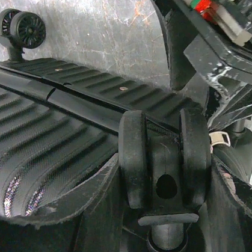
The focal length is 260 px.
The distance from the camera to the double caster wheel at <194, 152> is 4.6 in.
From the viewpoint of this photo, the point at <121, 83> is 12.3 in away.
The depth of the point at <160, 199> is 5.0 in.
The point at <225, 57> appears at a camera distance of 4.0 in.
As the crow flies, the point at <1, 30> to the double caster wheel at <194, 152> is 14.6 in.
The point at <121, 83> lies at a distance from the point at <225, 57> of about 8.5 in.
